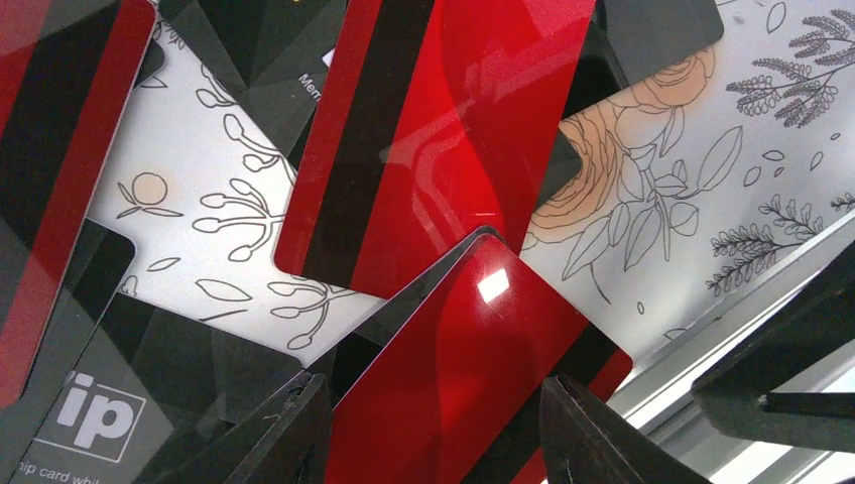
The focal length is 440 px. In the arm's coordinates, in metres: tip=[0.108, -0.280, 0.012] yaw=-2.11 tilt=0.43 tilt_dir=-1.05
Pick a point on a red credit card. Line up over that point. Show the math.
Red credit card: at (432, 138)
Going straight down, the gripper lands at: (431, 385)
Gap right in the picture ≈ 0.001 m
Gap up in the picture ≈ 0.057 m
Picture right, in the arm's axes = (cos(yaw), sin(yaw)) = (cos(-2.11), sin(-2.11)) = (-0.513, -0.858)
Picture up, in the arm's axes = (-sin(yaw), cos(yaw)) = (0.858, -0.513)
Move = gap right × picture right + gap up × picture up = 0.001 × (-0.513, -0.858) + 0.057 × (0.858, -0.513) = (0.048, -0.030) m
New position = tip + move = (0.108, -0.280) + (0.048, -0.030) = (0.156, -0.310) m
Distance to move = √(0.048² + (-0.030)²) = 0.057 m
Lined up to begin with (within 0.02 m)? 0.057 ≥ 0.02, so no
